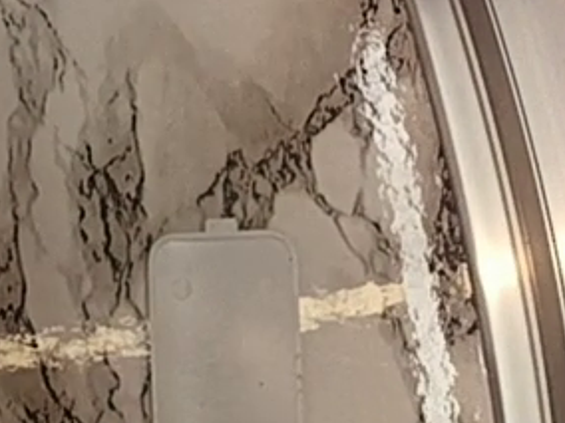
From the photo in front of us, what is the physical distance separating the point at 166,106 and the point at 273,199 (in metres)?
0.03

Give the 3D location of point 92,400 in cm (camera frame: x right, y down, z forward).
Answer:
(-3.6, 3.6, 12.1)

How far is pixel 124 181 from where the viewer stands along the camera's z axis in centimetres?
12.8

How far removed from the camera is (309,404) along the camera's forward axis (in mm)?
124

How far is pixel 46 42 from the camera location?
0.431 feet

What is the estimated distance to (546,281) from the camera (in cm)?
13.1

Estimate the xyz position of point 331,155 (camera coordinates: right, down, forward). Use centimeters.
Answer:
(1.0, -1.1, 13.2)

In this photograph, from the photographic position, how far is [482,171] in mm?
133

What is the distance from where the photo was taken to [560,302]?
0.13 m

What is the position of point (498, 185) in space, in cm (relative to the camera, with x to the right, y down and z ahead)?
(4.4, -0.5, 13.3)

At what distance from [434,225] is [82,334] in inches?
2.82

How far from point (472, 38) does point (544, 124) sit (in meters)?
0.02

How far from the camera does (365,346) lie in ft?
0.41

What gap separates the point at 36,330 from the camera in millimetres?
122

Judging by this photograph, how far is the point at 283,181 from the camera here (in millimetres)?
130

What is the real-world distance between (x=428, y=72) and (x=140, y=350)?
0.08m

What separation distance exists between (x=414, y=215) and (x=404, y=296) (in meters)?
0.02
